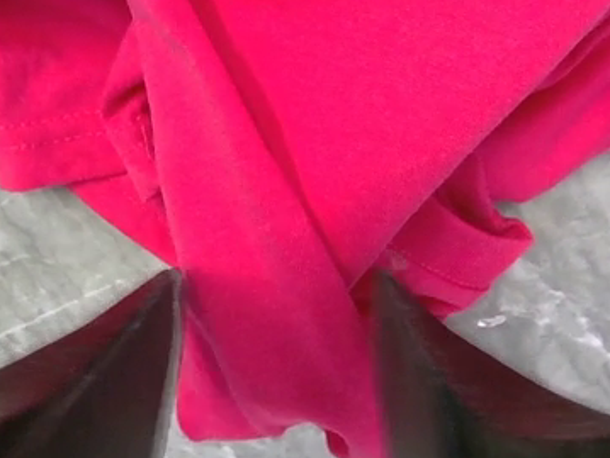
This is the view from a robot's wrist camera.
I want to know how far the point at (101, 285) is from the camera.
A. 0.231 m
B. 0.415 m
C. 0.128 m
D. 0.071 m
A. 0.231 m
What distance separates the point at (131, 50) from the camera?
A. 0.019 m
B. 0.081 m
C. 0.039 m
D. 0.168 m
D. 0.168 m
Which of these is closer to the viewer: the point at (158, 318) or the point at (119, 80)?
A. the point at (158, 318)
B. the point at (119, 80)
A. the point at (158, 318)
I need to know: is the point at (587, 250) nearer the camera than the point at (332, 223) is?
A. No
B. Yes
A. No
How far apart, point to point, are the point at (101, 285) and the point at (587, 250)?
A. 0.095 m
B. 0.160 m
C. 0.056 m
B. 0.160 m
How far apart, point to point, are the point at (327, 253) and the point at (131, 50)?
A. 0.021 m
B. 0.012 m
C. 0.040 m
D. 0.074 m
D. 0.074 m
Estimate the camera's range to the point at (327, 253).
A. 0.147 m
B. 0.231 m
A. 0.147 m
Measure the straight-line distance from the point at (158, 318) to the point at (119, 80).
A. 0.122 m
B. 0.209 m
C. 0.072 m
C. 0.072 m
